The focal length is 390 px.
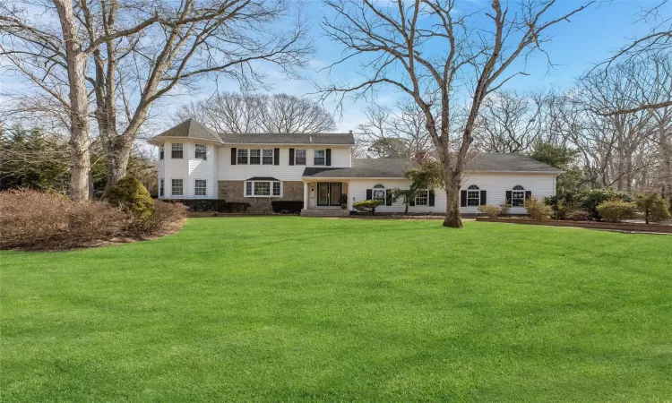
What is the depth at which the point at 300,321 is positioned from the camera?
4.61 m

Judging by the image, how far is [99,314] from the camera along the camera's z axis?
4.86 meters

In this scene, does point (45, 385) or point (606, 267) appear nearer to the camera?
point (45, 385)

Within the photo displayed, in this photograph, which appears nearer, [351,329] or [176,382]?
[176,382]

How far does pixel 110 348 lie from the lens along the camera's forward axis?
3809 millimetres

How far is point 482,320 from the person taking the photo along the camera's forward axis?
4.66 meters

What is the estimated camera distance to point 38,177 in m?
24.7

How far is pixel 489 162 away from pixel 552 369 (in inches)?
1009

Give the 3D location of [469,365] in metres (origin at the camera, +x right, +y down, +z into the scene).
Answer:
(1.20, 1.47, 3.46)

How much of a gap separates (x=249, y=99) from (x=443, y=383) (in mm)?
48335

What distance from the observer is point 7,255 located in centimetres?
894

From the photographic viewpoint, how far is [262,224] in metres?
15.7

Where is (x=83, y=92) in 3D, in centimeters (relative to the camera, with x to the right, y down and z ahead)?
(-834, -360, 1278)

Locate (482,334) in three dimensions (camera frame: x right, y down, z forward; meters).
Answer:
(1.60, 1.45, 4.21)

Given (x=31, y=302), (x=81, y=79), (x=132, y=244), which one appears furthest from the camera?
(x=81, y=79)

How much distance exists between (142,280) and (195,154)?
853 inches

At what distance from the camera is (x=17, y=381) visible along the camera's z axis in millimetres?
3182

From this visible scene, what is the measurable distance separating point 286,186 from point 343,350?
25172 mm

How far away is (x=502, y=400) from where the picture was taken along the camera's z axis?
9.49 feet

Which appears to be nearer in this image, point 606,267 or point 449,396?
point 449,396

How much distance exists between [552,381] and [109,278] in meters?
6.70

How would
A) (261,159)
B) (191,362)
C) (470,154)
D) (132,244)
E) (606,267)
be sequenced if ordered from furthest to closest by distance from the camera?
1. (261,159)
2. (470,154)
3. (132,244)
4. (606,267)
5. (191,362)

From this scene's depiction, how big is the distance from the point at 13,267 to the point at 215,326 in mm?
6029
